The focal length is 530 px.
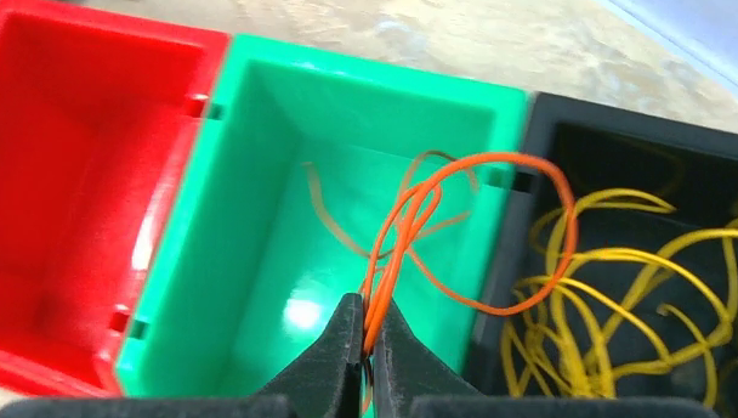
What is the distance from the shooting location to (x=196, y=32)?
0.224m

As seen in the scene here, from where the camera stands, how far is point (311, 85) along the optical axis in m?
0.221

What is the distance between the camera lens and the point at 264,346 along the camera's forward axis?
26.1cm

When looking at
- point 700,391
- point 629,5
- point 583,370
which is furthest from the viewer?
point 629,5

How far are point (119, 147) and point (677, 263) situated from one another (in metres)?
0.298

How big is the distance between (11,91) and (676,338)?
32.6 cm

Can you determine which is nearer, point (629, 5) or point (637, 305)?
point (637, 305)

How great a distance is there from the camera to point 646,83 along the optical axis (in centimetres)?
26.8

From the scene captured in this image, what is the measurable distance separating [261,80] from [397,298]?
118 millimetres

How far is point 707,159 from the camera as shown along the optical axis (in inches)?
7.12

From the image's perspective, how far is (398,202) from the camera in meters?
0.258

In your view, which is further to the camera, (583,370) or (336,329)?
(583,370)

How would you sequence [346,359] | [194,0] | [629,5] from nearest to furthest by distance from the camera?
[346,359], [629,5], [194,0]

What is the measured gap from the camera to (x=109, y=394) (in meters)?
0.215

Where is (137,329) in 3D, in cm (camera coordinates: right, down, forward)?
(-8.6, 4.5, 19.4)

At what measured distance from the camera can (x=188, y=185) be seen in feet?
0.675

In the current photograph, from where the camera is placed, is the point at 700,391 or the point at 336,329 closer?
the point at 336,329

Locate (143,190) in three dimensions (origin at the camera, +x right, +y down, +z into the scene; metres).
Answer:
(-0.126, -0.010, 0.296)

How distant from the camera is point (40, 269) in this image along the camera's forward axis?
28.6 cm

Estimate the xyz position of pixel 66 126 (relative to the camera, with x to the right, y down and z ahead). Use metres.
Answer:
(-0.162, -0.044, 0.285)

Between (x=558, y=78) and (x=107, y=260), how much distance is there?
26.1cm

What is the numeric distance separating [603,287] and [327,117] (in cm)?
14.9

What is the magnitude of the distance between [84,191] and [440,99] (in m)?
0.217
